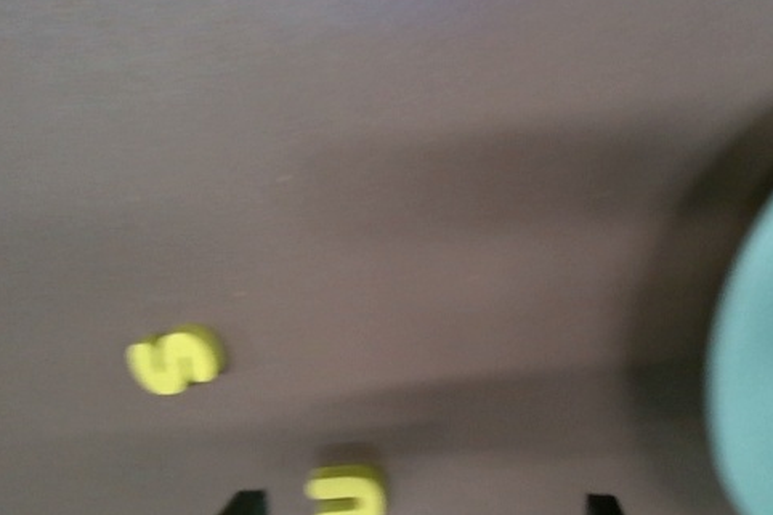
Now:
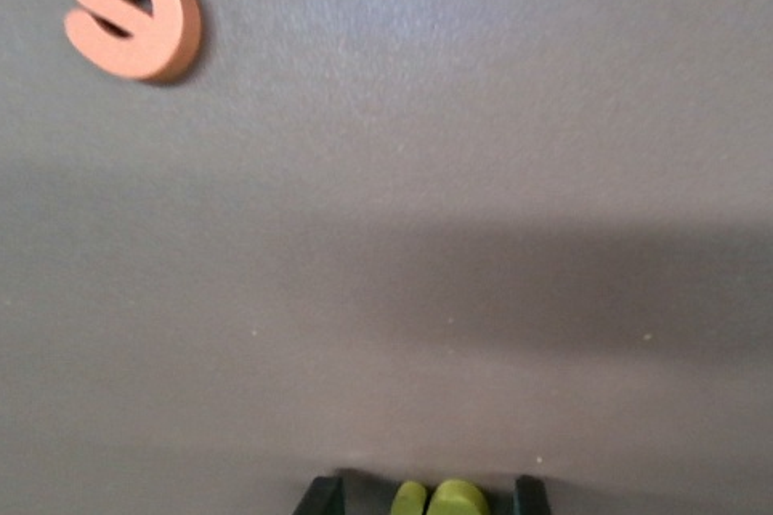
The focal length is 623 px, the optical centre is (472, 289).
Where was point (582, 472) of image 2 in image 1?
[277, 295]
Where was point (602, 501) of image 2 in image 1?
[299, 314]
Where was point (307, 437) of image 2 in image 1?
[57, 318]
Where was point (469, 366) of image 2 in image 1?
[161, 231]
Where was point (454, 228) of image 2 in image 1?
[111, 122]
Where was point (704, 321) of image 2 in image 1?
[326, 155]
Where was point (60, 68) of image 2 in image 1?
out of view
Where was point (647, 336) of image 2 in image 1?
[287, 176]
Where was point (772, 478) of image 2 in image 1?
[418, 267]
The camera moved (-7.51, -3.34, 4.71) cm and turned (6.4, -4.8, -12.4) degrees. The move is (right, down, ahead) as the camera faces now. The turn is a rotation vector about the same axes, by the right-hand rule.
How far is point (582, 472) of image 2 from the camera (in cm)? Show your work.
Match in image 1: (277, 295)
Lens distortion: small
With the camera's turn undone = (277, 295) rotated by (-6.4, 4.8, 12.4) degrees = (328, 328)
Parallax in x = 328 - 582 = -254 px
Pixels from centre = 328 - 472 = -144 px
Depth = (focal length × move right - pixels from centre × move ahead) / parallax = (623 × (-7.51) - (-144) × 4.71) / (-254) = (-4678.73 - (-678.24)) / (-254) = -4000.49 / (-254) = 15.7 cm
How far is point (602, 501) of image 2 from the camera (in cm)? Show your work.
Match in image 1: (299, 314)
Lens distortion: small
With the camera's turn undone = (299, 314) rotated by (-6.4, 4.8, 12.4) degrees = (344, 351)
Parallax in x = 344 - 602 = -258 px
Pixels from centre = 344 - 472 = -128 px
Depth = (focal length × move right - pixels from centre × move ahead) / parallax = (623 × (-7.51) - (-128) × 4.71) / (-258) = (-4678.73 - (-602.88)) / (-258) = -4075.85 / (-258) = 15.8 cm
